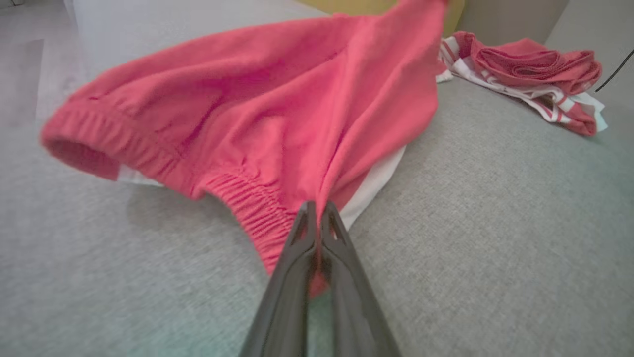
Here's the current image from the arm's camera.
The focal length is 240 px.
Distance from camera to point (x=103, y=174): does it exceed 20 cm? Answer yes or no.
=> No.
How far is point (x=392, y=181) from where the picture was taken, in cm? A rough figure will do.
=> ~14 cm.
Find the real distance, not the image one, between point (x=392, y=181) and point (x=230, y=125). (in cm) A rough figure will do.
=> ~10 cm.
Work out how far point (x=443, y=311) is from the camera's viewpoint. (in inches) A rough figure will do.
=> ~4 in.
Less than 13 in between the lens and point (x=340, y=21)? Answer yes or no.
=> Yes.
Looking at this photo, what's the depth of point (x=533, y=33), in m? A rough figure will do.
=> ~0.62 m.
